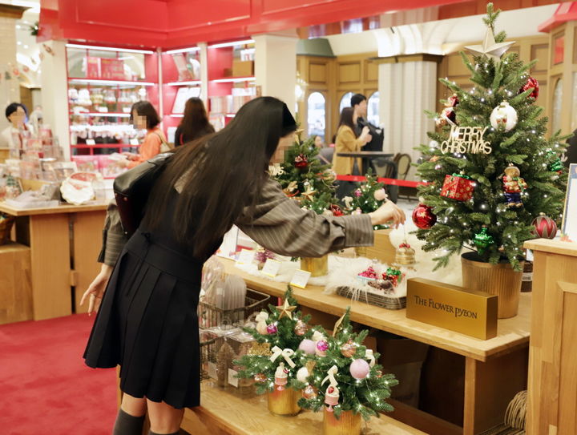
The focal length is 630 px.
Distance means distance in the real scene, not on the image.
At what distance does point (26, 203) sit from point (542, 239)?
162 inches

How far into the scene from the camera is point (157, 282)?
1906 mm

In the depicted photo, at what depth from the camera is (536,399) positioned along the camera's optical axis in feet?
5.89

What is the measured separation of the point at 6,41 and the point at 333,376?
8.74m

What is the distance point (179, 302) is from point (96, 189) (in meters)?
3.67

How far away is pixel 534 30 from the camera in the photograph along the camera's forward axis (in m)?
10.7

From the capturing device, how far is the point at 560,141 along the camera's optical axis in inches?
97.8

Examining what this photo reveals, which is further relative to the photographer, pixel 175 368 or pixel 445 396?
pixel 445 396

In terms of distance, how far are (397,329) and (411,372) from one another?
2.62 feet

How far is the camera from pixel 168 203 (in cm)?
187

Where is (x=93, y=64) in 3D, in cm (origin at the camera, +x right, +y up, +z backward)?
(-268, 210, -859)

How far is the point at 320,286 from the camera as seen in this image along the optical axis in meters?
2.70

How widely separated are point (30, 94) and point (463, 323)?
15633 millimetres

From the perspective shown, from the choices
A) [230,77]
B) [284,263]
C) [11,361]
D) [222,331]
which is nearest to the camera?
[222,331]

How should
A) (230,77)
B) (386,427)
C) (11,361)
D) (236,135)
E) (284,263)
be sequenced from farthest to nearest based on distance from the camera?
1. (230,77)
2. (11,361)
3. (284,263)
4. (386,427)
5. (236,135)

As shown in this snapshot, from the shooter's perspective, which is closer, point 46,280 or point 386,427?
point 386,427

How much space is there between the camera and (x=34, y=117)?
6.42m

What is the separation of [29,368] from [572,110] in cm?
686

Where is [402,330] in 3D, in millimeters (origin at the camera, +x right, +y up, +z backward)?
(394, -390, -2158)

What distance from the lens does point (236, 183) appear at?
1748 mm

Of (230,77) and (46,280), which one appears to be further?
(230,77)

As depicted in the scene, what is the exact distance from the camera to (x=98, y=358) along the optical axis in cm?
204

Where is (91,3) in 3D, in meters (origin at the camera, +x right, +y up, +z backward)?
(-2.50, 2.72, -7.95)
